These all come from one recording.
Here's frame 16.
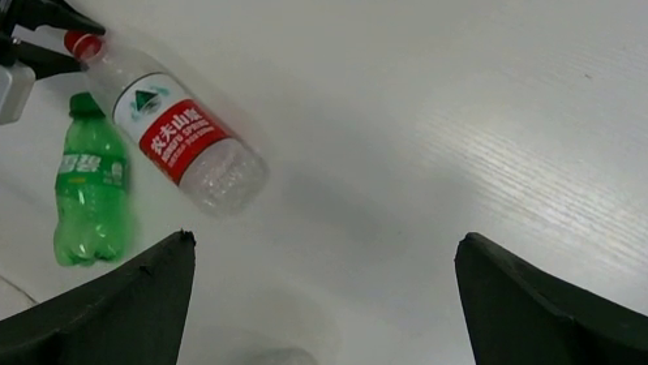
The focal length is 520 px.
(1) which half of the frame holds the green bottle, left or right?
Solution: left
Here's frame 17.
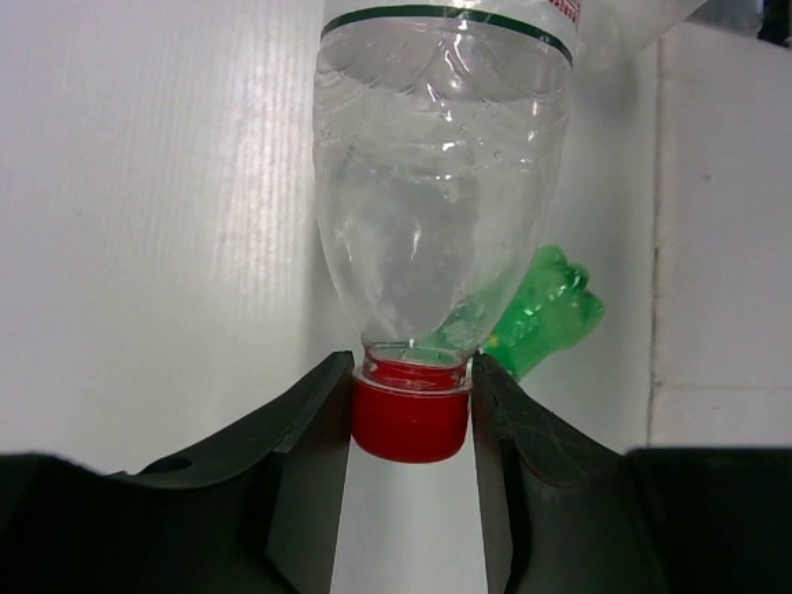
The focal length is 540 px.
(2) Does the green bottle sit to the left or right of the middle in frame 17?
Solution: right
